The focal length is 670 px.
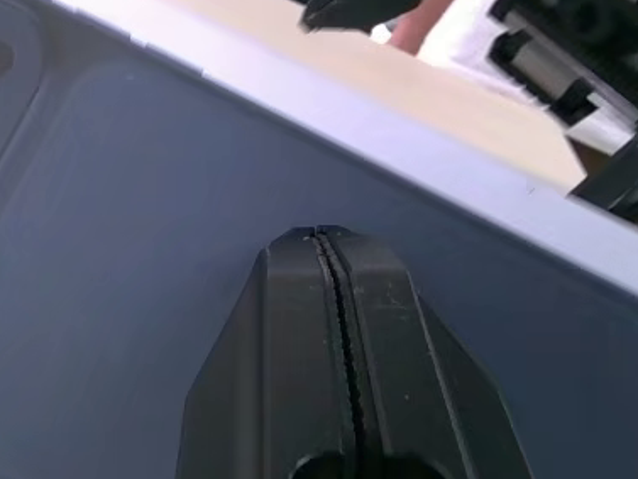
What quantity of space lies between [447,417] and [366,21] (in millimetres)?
133

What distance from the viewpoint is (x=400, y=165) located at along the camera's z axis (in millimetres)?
110

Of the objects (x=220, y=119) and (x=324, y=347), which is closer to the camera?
(x=324, y=347)

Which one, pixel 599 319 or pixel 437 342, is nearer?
pixel 437 342

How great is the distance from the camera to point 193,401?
66 mm

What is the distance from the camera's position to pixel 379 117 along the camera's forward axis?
10.9 centimetres

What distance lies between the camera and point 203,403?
0.07 meters

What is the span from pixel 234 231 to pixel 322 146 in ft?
0.07

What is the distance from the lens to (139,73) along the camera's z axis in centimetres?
10.9

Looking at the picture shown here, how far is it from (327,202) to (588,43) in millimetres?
114

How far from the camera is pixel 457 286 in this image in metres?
0.11

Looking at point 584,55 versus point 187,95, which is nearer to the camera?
point 187,95

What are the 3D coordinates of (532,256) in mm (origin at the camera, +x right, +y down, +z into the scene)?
(32, 2, 105)

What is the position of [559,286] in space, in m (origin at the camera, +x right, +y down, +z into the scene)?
(0.036, 0.007, 0.104)

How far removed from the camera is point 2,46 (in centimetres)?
11.2

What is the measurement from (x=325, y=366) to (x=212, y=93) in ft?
0.19

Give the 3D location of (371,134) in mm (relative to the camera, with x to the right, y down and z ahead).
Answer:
(8, -17, 107)

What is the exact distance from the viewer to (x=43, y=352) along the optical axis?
4.13 inches

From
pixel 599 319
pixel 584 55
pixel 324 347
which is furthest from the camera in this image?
pixel 584 55

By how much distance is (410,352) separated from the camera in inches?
2.69

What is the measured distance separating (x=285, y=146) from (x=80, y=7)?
0.04m

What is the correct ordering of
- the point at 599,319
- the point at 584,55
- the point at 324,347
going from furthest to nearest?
the point at 584,55, the point at 599,319, the point at 324,347
